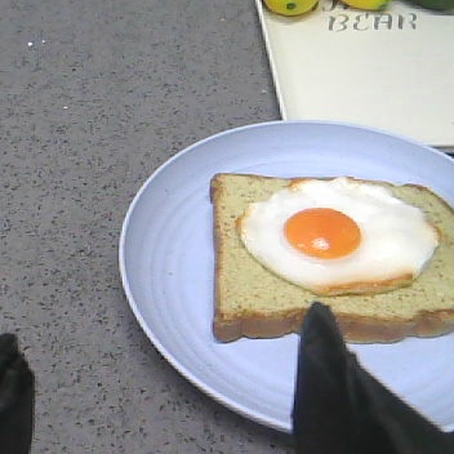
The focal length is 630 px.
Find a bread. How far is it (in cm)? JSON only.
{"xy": [259, 305], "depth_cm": 32.5}
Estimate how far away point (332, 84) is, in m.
0.500
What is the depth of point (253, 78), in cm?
51.3
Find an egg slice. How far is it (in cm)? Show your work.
Location: (337, 236)
Endpoints: (242, 240), (436, 231)
Size in pixels = √((436 - 242)² + (240 - 231)²) = 194 px
Physical size ≈ 10.6 cm
Distance from the camera = focal length × physical size / size in pixels = 630 × 10.6 / 194 = 34.4 cm
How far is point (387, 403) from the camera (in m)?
0.091
